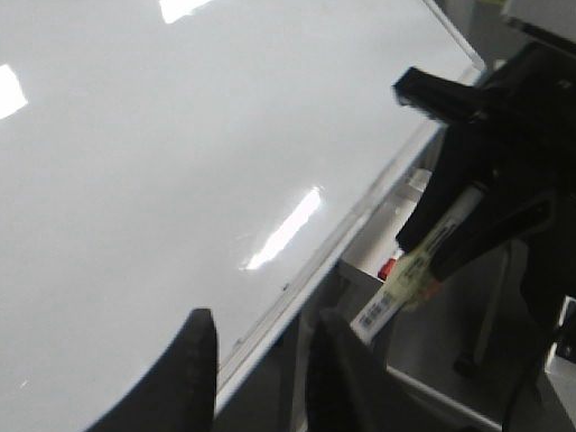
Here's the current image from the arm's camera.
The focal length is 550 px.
the surface at [403, 300] depth (from camera) ... 28.5 cm
lens-to-surface at [433, 258] distance ... 27.4 cm
the surface at [193, 391] camera depth ... 8.2 cm
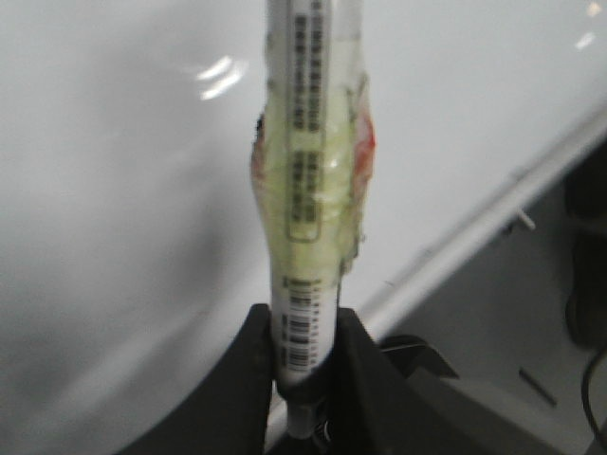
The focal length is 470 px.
the surface at [271, 261] depth (from camera) ... 8.7 cm
lens-to-surface at [29, 232] distance ... 12.4 cm
the surface at [67, 407] camera depth ... 14.3 cm
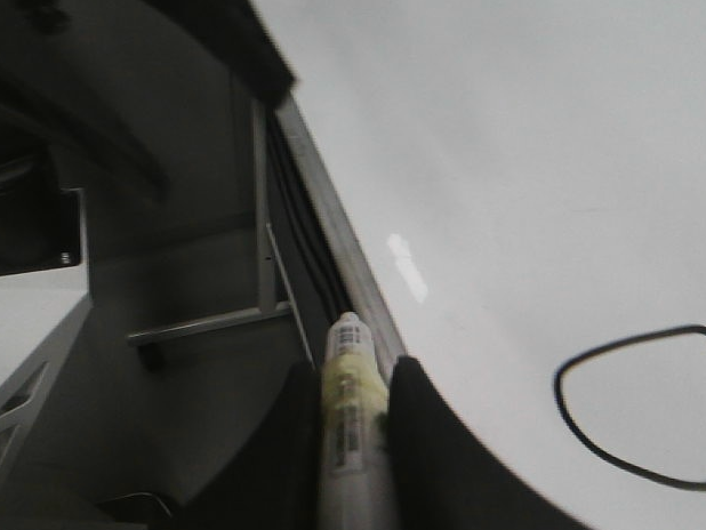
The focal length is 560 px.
the surface at [272, 500] depth (from camera) ... 6.9 cm
lens-to-surface at [34, 238] distance ... 41.5 cm
the surface at [460, 478] camera depth ... 7.3 cm
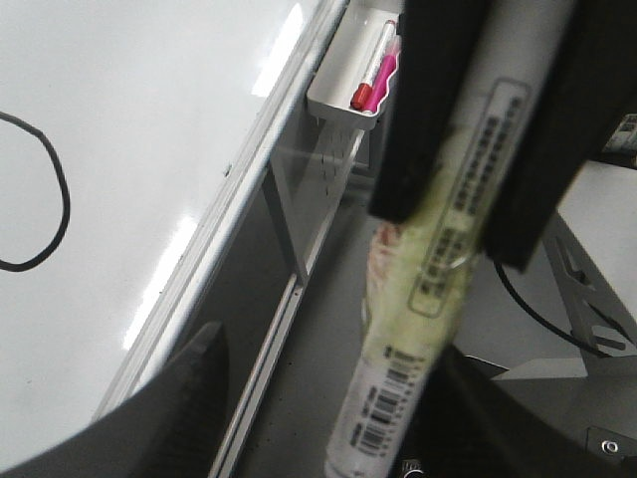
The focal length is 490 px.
the surface at [418, 142] depth (from camera) ... 7.6 cm
lens-to-surface at [141, 430] distance ... 7.0 cm
the surface at [302, 330] camera depth ... 119.1 cm
